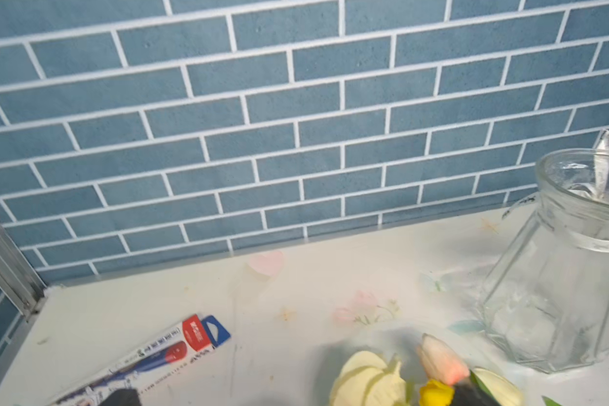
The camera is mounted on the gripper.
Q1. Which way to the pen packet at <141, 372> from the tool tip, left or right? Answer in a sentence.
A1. To center on the pen packet at <141, 372>, the arm must translate left.

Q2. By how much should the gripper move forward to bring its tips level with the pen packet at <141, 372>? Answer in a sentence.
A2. Projected onto the approach axis, the distance from the fingertips to the pen packet at <141, 372> comes to 0.177 metres.

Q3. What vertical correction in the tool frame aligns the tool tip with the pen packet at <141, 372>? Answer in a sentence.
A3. The up/down offset of the pen packet at <141, 372> from the tool axis, in the gripper's own frame, is 0.221 metres down.

